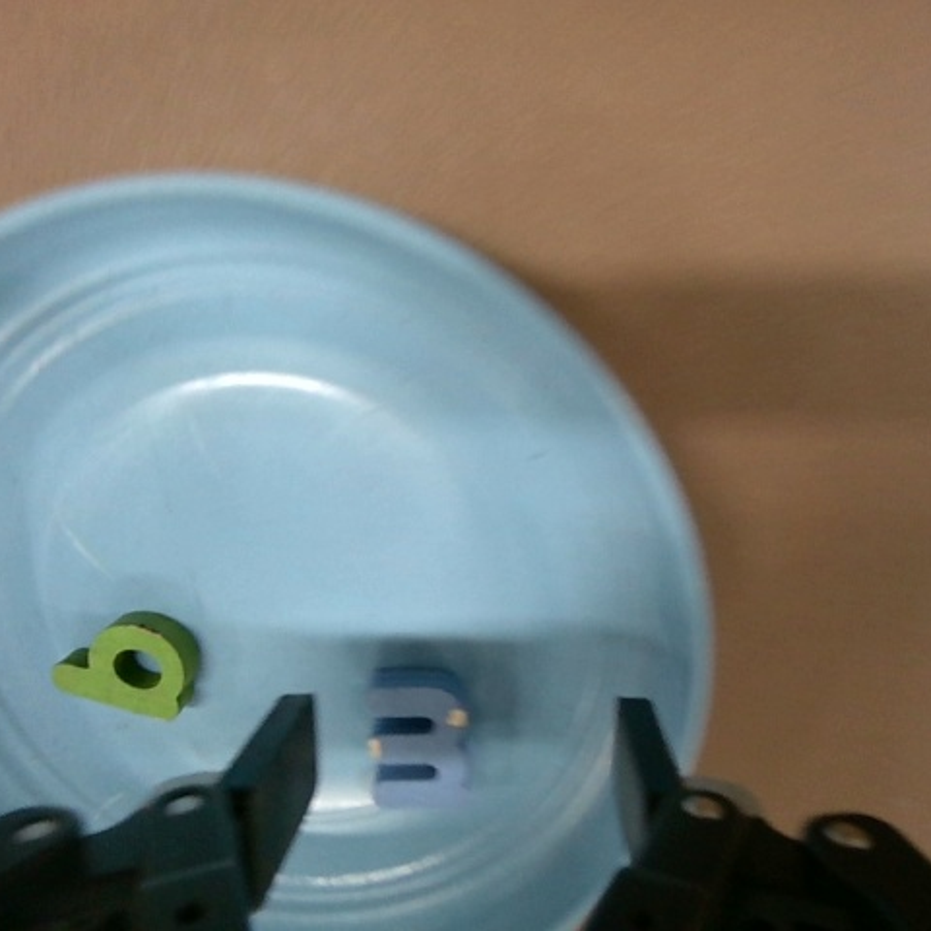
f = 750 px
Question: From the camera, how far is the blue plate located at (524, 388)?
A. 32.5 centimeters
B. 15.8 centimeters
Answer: B

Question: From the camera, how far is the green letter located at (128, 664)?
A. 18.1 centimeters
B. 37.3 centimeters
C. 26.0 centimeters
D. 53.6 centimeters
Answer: A

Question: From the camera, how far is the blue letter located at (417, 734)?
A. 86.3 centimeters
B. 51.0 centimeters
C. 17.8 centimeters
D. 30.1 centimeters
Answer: C

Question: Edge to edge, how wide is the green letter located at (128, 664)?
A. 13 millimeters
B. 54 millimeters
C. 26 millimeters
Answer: C

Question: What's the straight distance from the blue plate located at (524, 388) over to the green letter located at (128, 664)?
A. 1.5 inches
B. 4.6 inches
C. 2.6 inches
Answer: B

